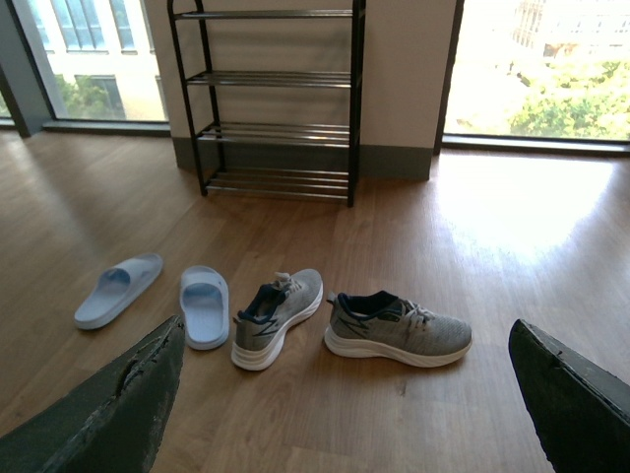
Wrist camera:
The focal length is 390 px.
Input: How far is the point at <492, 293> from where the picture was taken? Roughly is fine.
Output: The point at <492, 293> sits about 870 mm away.
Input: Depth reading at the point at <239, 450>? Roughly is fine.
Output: Roughly 591 mm.
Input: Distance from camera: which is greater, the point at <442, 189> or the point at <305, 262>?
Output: I think the point at <442, 189>.
